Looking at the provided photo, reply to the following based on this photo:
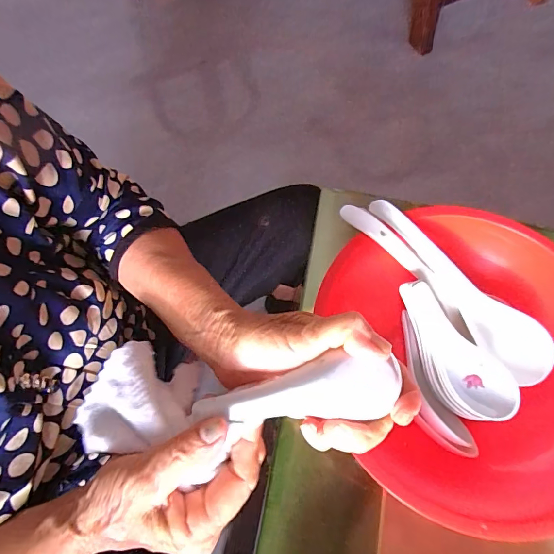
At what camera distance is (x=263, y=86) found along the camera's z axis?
1309 millimetres

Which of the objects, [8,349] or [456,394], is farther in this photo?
[456,394]

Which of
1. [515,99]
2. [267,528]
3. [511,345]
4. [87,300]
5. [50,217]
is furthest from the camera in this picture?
[515,99]

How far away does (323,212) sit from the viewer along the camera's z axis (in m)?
0.466

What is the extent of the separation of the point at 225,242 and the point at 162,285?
0.799ft

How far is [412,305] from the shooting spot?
361 millimetres

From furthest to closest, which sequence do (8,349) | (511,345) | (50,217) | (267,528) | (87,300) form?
(511,345) → (267,528) → (87,300) → (50,217) → (8,349)

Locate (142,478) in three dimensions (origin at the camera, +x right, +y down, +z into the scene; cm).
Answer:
(-7.0, 10.5, 20.2)

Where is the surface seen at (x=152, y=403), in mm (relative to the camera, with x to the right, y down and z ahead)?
(-75, 76, 231)

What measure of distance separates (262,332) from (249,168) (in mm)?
896

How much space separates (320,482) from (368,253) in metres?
0.204

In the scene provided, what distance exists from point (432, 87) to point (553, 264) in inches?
42.89

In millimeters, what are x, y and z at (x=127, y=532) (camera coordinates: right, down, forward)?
(-81, 137, 207)

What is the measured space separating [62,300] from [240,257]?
0.263 m

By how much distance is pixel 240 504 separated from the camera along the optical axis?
21.4 centimetres

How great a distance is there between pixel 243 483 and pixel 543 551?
0.914 ft

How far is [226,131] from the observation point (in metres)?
1.330

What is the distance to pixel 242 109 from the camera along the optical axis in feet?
4.299

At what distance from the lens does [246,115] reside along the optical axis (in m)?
1.300

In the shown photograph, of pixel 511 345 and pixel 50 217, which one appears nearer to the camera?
pixel 50 217

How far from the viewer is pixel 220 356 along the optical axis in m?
0.246

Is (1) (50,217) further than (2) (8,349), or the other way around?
(1) (50,217)

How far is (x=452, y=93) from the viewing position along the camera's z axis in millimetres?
1233
